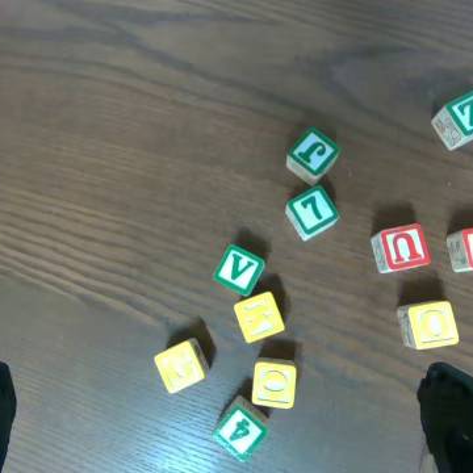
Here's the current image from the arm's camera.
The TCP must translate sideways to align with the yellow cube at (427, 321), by 6.0 in to the right.
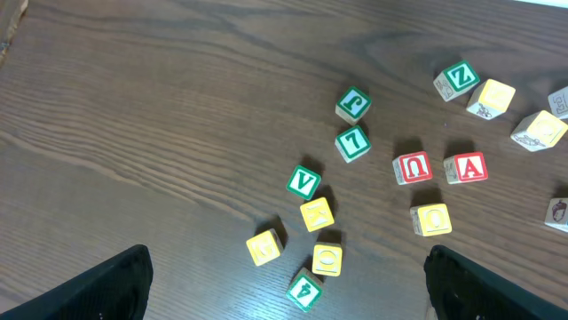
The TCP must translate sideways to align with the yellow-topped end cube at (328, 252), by 1.8 in to the right.
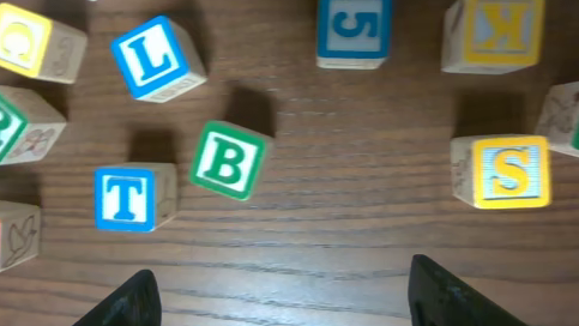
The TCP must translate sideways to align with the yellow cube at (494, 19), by 3.6 in to the right.
